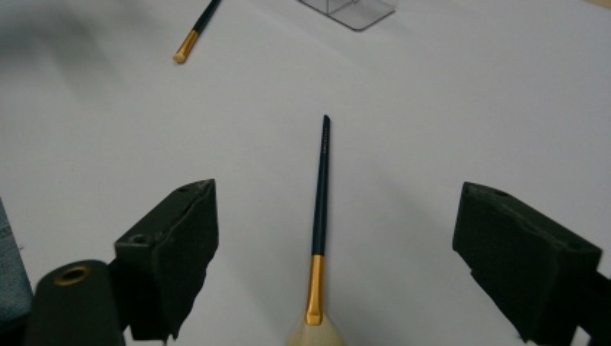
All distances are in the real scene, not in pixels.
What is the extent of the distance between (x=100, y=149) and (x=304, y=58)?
7.11 inches

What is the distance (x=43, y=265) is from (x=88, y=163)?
0.246ft

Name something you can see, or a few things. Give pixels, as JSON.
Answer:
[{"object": "clear compartmented organizer", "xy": [349, 7]}]

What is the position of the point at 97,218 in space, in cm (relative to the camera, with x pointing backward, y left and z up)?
(-20.1, 13.4, -2.9)

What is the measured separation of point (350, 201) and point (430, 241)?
0.05m

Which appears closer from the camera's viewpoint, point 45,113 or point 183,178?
point 183,178

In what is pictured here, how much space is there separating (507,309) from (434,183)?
13.0 cm

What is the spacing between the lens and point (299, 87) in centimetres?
25.7

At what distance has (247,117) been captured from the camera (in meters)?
0.24

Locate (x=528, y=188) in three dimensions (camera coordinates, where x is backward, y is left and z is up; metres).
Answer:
(-0.193, -0.139, -0.010)

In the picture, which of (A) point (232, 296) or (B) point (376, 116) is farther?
(B) point (376, 116)

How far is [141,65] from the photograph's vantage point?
0.29 m

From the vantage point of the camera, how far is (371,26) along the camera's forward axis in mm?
299

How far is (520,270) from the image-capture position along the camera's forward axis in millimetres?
72

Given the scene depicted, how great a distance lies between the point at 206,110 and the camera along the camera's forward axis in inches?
9.83

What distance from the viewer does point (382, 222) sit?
0.19 metres

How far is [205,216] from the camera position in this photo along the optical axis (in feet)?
0.28

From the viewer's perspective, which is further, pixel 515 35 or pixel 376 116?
pixel 515 35
